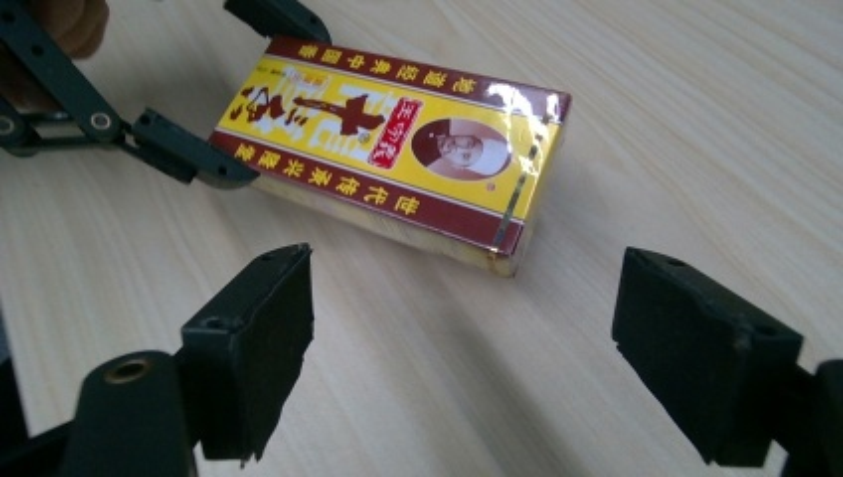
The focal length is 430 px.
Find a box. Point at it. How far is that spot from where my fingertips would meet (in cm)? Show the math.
Where the fingertips would meet: pixel (455, 263), depth: about 11.2 cm
Box: pixel (404, 144), depth: about 14.1 cm
Ahead = object depth - fingertip depth = 14.1 - 11.2 = 2.9 cm
Right of the fingertips: about -1.4 cm
Down from the fingertips: about -3.7 cm
Straight-line distance = sqrt(ahead^2 + right^2 + down^2) = sqrt(2.9^2 + (-1.4)^2 + (-3.7)^2) = 4.9 cm
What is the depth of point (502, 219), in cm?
12.6
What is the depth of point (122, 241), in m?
0.205
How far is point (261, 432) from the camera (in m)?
0.071
